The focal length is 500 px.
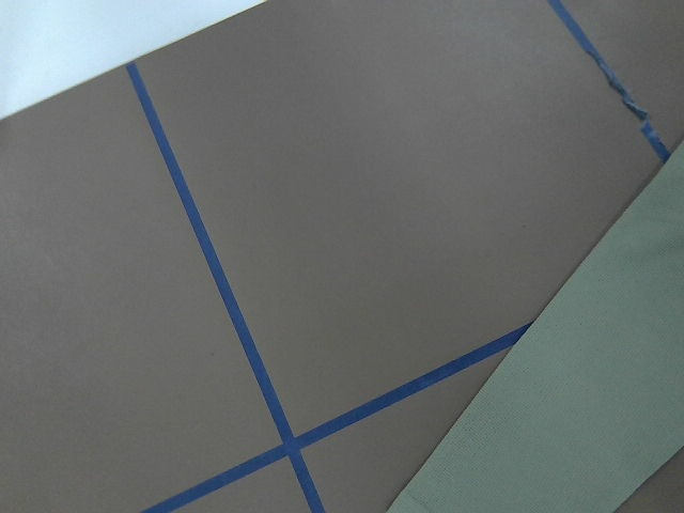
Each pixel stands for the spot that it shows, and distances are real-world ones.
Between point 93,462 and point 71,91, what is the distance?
0.350 metres

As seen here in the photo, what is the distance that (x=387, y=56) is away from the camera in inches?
18.88

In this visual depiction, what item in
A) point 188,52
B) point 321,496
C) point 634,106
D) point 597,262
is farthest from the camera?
point 188,52

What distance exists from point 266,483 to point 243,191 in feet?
0.824

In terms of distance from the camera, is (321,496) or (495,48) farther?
(495,48)

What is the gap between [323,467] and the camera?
1.315ft

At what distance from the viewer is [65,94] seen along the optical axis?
1.608 ft

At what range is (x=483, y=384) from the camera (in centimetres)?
40.9

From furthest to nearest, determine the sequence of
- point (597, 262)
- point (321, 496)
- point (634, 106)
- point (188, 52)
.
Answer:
1. point (188, 52)
2. point (634, 106)
3. point (597, 262)
4. point (321, 496)

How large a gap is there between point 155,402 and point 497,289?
0.305 metres

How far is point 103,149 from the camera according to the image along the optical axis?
0.474 meters

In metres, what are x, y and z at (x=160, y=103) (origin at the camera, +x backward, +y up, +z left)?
(-0.482, 0.152, 0.176)

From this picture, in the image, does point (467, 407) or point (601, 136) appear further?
point (601, 136)

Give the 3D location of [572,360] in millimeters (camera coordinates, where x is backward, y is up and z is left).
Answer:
(-408, -83, -189)

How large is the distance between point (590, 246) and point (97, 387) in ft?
1.444

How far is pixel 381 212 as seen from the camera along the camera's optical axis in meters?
0.446

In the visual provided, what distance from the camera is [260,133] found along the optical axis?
46.9cm

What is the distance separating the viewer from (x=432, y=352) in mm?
416

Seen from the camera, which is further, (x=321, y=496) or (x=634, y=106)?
(x=634, y=106)

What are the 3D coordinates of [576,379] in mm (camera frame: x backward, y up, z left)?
(-405, -98, -191)

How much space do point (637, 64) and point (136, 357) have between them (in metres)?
0.528

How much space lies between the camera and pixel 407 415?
406 mm

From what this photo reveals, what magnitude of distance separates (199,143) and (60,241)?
0.508ft
